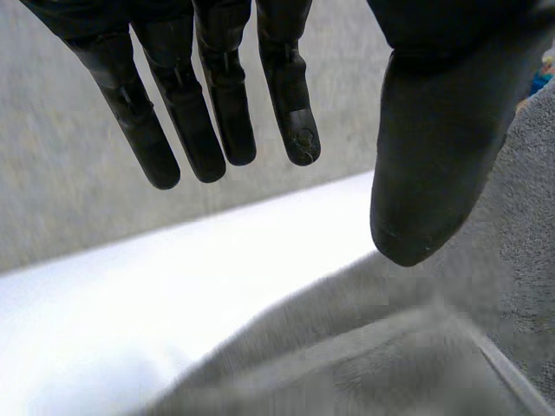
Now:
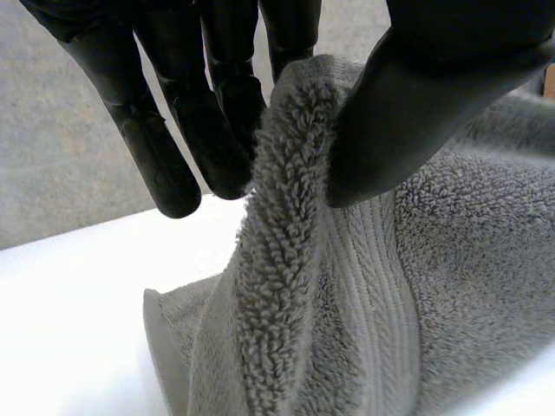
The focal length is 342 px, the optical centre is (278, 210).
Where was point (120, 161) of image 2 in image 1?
[71, 195]
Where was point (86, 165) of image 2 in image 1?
[31, 199]
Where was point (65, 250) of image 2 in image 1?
[1, 297]
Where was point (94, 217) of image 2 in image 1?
[40, 255]
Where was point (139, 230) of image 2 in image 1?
[90, 271]
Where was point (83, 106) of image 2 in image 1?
[29, 136]
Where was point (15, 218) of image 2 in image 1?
out of view
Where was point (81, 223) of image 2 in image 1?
[24, 262]
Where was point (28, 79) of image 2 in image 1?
out of view
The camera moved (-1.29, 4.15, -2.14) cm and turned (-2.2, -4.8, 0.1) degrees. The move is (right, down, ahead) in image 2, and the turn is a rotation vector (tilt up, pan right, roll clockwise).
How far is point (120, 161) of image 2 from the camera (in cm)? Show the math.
In image 1: (71, 195)
Lens distortion: small
With the camera's turn undone = (71, 195) rotated by (2.2, 4.8, -0.1) degrees = (108, 183)
Parallax in y = 183 − 161 = 22 px
Pixels from centre = 183 − 210 = -27 px
Depth = (focal length × move down − pixels from centre × move ahead) / parallax = (342 × 4.15 − (-27) × (-2.14)) / 22 = (1419.3 − 57.78) / 22 = 1361.52 / 22 = 61.9 cm
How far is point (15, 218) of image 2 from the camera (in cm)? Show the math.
In image 1: out of view, so can't triangulate
Depth by eye ≈ 56.0 cm
